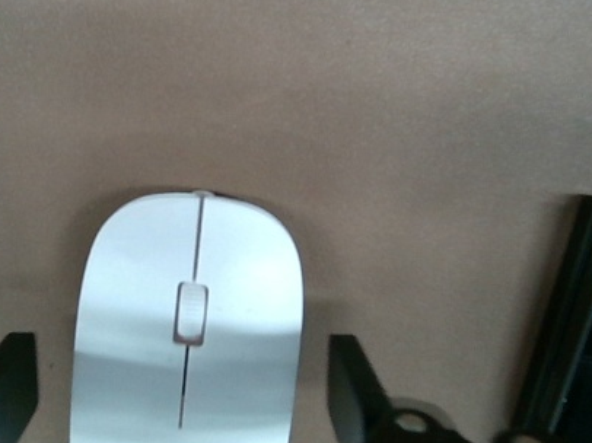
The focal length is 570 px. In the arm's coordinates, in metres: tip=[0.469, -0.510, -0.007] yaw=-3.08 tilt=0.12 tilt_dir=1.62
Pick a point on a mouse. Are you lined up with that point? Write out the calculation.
Mouse: at (184, 351)
Spot straight below the gripper: (182, 375)
Gap right in the picture ≈ 0.002 m
Gap up in the picture ≈ 0.021 m
Picture right, in the arm's axes = (cos(yaw), sin(yaw)) = (cos(-3.08), sin(-3.08)) = (-0.998, -0.062)
Picture up, in the arm's axes = (-sin(yaw), cos(yaw)) = (0.062, -0.998)
Move = gap right · picture right + gap up · picture up = 0.002 · (-0.998, -0.062) + 0.021 · (0.062, -0.998) = (-0.001, -0.021) m
Goal = tip + move = (0.469, -0.510) + (-0.001, -0.021) = (0.468, -0.531) m
Length of the move = √((-0.001)² + (-0.021)²) = 0.021 m
Lined up (within 0.02 m)? 0.021 ≥ 0.02, so no
